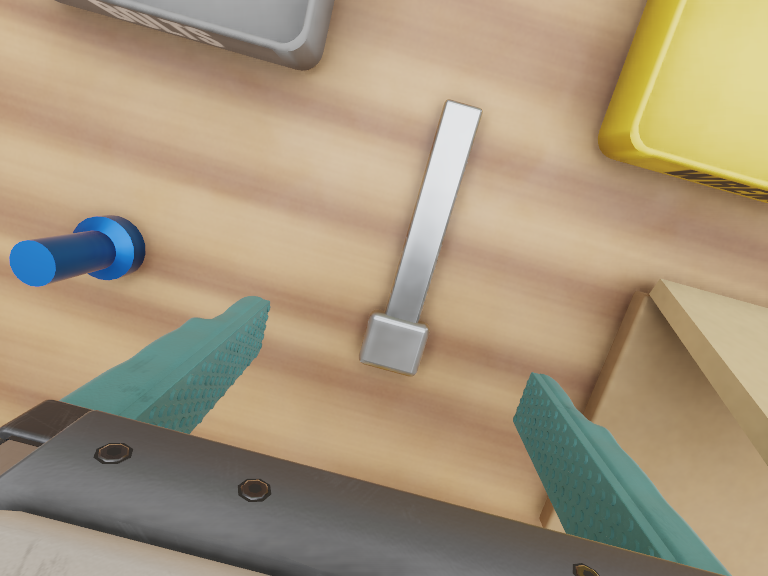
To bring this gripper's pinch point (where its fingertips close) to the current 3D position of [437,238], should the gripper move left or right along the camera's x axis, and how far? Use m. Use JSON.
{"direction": "right", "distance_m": 0.021}

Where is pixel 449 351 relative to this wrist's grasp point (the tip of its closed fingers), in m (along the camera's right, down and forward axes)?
(0.030, 0.003, 0.049)

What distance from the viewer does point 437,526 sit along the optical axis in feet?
0.215

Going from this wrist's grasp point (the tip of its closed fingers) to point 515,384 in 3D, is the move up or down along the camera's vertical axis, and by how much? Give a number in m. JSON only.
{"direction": "down", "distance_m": 0.021}

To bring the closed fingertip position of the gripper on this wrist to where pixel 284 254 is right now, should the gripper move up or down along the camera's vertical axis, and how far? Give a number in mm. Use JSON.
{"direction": "up", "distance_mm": 48}

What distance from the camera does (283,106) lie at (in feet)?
0.679

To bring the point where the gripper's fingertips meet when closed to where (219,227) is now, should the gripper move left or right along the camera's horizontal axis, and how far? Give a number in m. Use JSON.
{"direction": "left", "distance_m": 0.088}

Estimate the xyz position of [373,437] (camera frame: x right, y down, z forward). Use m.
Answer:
(-0.006, 0.084, 0.245)

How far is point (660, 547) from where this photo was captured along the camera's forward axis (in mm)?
93

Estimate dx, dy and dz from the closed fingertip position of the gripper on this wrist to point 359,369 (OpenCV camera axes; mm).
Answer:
(-18, 13, 53)

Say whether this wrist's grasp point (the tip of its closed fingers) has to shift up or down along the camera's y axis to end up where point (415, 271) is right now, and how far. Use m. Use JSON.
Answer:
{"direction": "up", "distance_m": 0.039}

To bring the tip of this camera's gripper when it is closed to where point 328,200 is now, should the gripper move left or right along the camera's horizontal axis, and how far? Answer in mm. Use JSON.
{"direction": "left", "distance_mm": 32}

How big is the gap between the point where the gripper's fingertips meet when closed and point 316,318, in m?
0.064

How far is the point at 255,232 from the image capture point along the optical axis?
0.726ft

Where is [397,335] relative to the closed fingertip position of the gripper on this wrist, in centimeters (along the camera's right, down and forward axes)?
(0.3, -0.7, 3.7)

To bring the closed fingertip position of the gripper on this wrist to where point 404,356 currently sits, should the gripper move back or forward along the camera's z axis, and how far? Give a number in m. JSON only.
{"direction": "forward", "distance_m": 0.040}

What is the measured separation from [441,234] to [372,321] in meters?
0.055

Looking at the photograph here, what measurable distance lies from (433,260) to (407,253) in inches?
0.52

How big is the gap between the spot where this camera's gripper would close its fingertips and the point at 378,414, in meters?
0.071

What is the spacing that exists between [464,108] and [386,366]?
0.424ft
